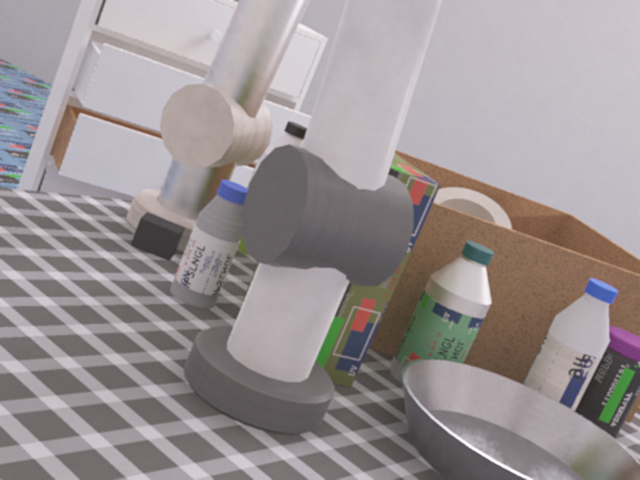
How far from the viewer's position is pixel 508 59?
4280 mm

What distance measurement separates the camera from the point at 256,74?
3.628 feet

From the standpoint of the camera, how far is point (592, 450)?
967 mm

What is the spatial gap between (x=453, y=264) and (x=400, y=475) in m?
0.266

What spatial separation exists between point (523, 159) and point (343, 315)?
11.474 feet

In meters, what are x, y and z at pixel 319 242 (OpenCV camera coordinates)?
(0.000, 0.002, 0.754)

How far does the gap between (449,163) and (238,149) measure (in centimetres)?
336.0

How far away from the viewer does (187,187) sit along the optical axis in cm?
113.5

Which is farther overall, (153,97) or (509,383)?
(153,97)

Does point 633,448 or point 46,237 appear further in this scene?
point 633,448

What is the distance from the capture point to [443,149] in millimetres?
4414

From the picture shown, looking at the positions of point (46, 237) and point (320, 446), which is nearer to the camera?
point (320, 446)

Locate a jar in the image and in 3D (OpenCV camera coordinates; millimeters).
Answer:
[613,383], at (307, 150, 1064)

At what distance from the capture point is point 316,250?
75.8 cm

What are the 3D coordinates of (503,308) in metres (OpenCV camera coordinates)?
(0.199, 0.074, 1.104)

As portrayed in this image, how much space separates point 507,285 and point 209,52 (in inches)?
61.77

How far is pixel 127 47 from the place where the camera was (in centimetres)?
263.8

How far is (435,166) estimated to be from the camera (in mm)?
1349
